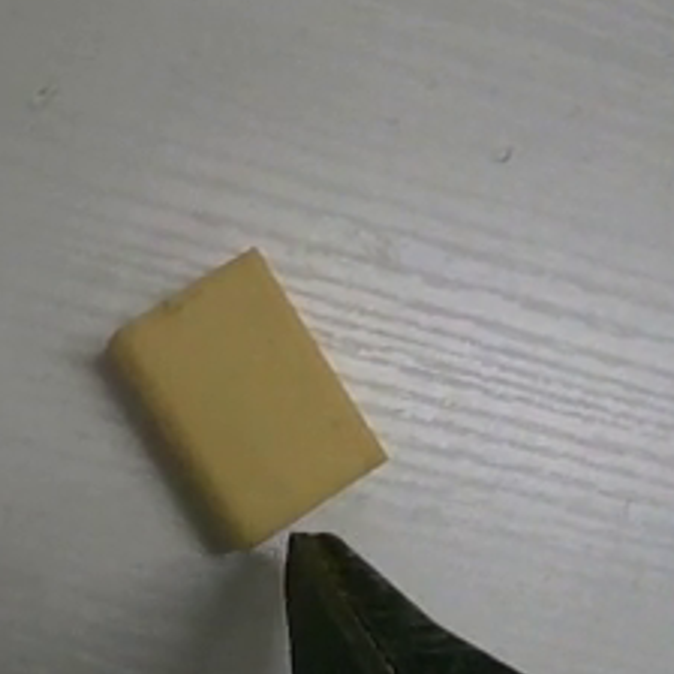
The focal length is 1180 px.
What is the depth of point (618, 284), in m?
0.166
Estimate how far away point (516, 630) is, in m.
0.160
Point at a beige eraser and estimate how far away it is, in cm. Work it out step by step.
Location: (224, 365)
Opposite edges: (178, 296), (312, 510)
Size in the image = √((312 − 178)² + (510 − 296)²) = 252 px
True size ≈ 3.2 cm
Depth = focal length × true size ÷ size in the image = 1180 × 3.2 ÷ 252 = 15.0 cm
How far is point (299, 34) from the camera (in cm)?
16.4
